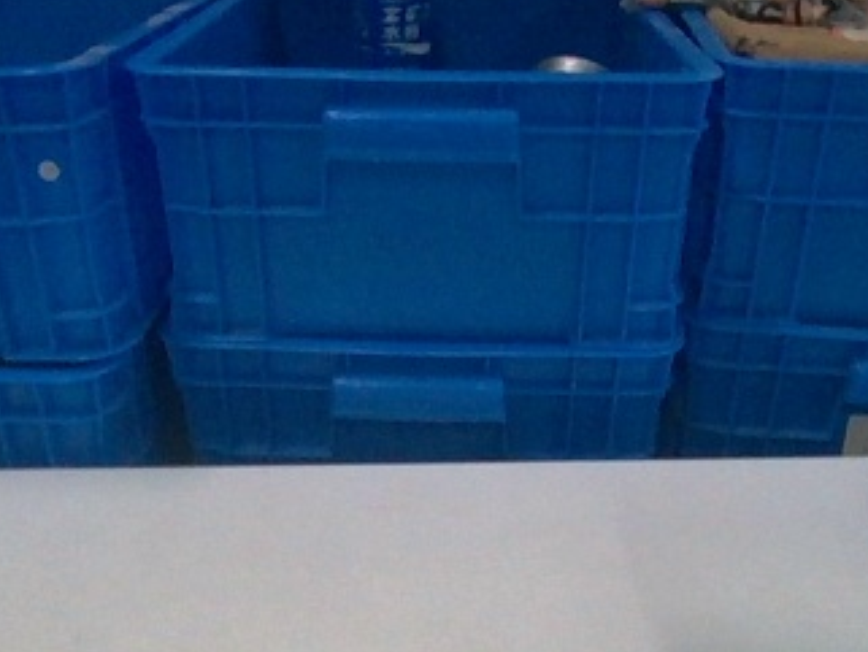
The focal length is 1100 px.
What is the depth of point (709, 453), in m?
0.734
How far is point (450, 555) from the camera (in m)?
0.551
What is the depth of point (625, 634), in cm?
49.9
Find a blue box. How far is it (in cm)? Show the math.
Location: (477, 196)
Edges: (160, 158), (690, 158)
Size in pixels = 690 - 160 = 530 px
True size ~ 28.8 cm
Depth = focal length * true size / size in pixels = 1100 * 28.8 / 530 = 59.8 cm
